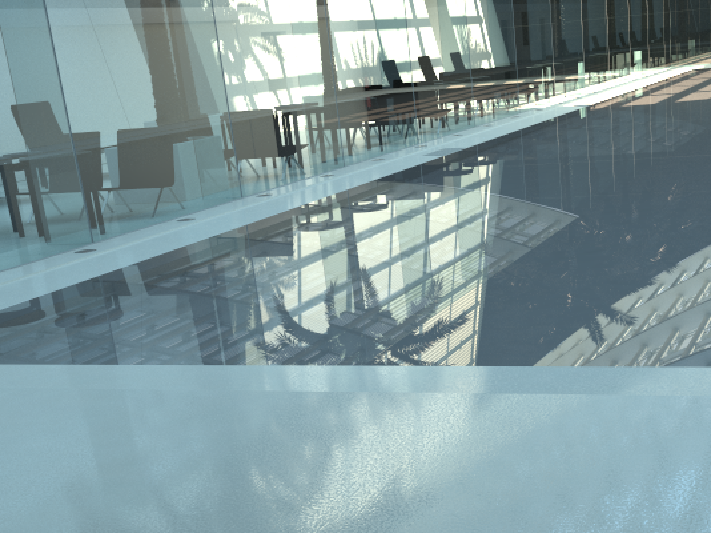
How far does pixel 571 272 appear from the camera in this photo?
7.80 meters

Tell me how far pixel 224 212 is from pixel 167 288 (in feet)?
13.0

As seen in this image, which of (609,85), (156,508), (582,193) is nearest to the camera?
(156,508)

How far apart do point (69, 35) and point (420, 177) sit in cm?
476

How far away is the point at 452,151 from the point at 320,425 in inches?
513

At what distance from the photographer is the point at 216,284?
879cm

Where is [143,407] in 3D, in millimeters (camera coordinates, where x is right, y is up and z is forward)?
(-991, -662, 5529)

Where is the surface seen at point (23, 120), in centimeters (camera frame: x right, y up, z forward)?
(-280, 118, 1061)

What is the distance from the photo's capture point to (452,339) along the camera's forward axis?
20.8ft

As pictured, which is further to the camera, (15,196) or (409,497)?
(15,196)

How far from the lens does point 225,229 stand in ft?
38.3

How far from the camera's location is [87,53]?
1148cm

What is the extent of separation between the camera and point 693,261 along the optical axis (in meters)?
7.72

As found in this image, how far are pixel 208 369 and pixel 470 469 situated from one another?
2.41 m

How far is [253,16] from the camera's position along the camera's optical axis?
14.3m

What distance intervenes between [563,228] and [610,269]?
1919 millimetres

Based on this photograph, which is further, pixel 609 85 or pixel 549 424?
pixel 609 85

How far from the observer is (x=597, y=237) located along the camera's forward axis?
9.03m

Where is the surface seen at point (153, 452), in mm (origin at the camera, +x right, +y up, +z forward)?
(-830, -764, 4823)

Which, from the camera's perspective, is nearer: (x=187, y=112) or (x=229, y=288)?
(x=229, y=288)

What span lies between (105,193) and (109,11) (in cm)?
171

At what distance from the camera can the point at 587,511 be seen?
3.66m

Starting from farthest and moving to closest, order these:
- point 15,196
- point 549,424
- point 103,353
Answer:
point 15,196 > point 103,353 > point 549,424
